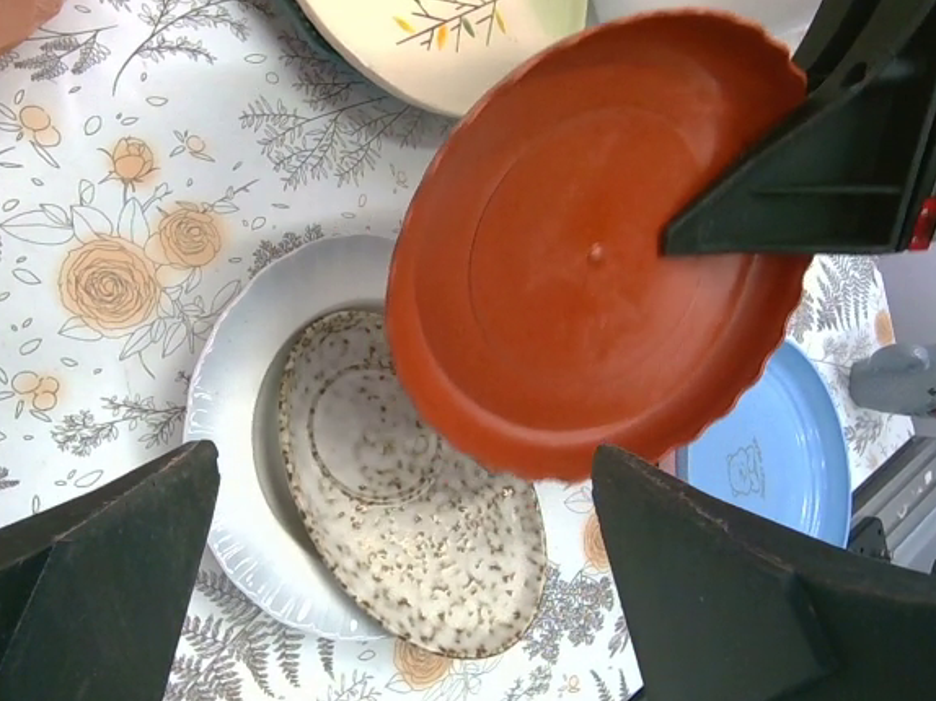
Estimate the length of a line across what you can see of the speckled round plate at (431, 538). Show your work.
Actual size ~ 16.7 cm
Opposite edges: (285, 364), (523, 635)
Apparent size = sqrt((523 - 285)**2 + (635 - 364)**2) = 361 px
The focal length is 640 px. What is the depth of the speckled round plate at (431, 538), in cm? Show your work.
Distance from the camera = focal length * actual size / apparent size = 640 * 16.7 / 361 = 29.6 cm
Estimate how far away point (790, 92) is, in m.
0.224
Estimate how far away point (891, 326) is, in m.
0.667
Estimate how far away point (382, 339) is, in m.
0.313
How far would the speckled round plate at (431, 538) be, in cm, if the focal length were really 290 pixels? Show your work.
Distance from the camera = focal length * actual size / apparent size = 290 * 16.7 / 361 = 13.4 cm
